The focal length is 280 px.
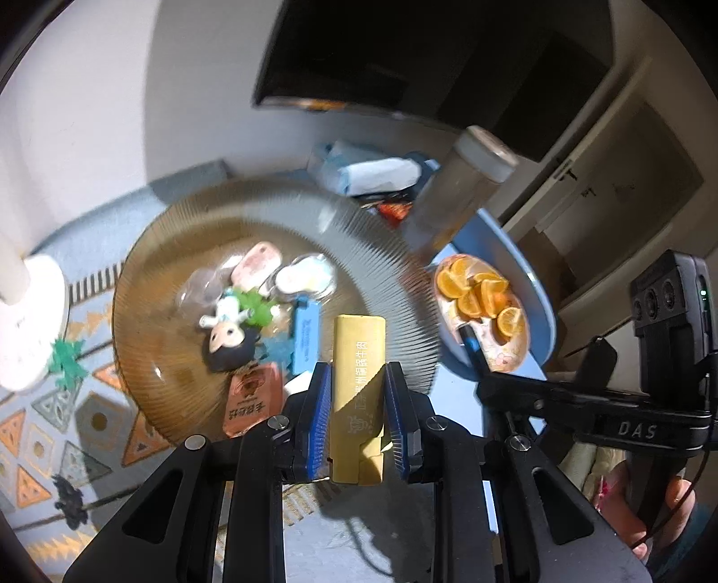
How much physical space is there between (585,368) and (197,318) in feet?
1.263

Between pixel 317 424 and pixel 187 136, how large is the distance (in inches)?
12.85

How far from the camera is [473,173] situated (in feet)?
0.816

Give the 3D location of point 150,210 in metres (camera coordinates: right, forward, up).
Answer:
(-0.252, 0.256, 0.109)

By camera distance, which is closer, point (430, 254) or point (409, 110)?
point (409, 110)

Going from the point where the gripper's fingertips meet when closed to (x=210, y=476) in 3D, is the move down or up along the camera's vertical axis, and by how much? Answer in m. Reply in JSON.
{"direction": "down", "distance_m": 0.020}

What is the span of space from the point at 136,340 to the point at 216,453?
0.151m

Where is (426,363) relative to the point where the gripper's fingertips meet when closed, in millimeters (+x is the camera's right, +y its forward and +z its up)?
(60, 93, -20)

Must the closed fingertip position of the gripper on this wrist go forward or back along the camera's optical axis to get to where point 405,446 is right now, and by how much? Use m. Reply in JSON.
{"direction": "back", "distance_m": 0.056}

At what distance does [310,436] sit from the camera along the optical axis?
7.9 cm

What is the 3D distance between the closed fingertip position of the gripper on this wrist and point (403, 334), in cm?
14.3

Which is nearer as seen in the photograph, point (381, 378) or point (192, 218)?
point (381, 378)

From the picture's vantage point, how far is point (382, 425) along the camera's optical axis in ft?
0.366

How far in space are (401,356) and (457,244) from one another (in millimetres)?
275

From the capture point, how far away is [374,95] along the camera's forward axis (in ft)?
0.711

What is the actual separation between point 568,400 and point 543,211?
2115mm

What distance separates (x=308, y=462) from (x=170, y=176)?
34.9 cm

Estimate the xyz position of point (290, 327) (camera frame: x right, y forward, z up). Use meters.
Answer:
(-0.063, 0.260, -0.027)

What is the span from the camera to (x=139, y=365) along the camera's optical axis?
0.515 feet

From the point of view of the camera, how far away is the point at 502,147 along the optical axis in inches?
9.36

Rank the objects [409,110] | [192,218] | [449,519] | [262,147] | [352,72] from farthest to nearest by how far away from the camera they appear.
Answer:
1. [262,147]
2. [409,110]
3. [192,218]
4. [352,72]
5. [449,519]

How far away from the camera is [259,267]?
0.868ft

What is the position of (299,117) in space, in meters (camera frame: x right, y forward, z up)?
(-0.075, 0.307, 0.243)

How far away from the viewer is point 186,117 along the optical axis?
21.0 centimetres

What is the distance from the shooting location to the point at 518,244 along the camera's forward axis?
225.6cm

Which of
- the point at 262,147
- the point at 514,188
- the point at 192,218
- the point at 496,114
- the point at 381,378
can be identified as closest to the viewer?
the point at 381,378
